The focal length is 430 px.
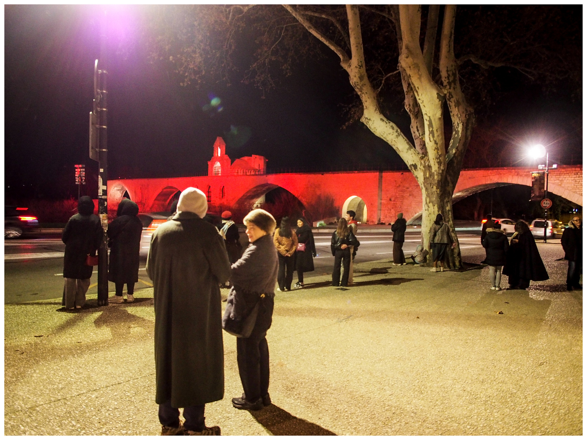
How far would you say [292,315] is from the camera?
6.15m

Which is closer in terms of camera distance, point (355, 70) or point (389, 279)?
point (389, 279)

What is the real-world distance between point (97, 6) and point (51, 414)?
5945 millimetres

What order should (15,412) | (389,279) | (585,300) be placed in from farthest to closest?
(389,279) > (585,300) > (15,412)

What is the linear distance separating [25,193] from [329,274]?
190 feet

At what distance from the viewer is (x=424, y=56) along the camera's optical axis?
1160 cm

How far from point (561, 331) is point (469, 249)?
1279cm

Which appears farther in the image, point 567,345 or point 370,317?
point 370,317

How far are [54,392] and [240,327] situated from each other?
1.72m

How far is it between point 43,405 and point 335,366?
249 cm

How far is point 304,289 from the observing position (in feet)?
27.5

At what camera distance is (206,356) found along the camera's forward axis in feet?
9.43

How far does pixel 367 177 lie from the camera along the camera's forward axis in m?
46.7

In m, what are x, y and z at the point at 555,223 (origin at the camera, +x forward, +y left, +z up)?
(28.36, -17.20, -0.25)

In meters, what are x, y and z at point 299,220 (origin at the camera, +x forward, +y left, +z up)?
(8.62, -0.11, 0.00)

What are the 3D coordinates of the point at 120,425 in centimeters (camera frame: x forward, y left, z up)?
(303, 122, -144)

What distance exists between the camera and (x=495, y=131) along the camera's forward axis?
4516 cm

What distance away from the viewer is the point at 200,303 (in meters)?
2.85

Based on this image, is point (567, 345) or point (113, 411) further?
point (567, 345)

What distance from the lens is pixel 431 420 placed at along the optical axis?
3.14m

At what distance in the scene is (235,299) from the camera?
10.6 feet

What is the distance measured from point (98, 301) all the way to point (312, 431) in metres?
4.76

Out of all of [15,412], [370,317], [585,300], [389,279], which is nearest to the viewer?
[15,412]
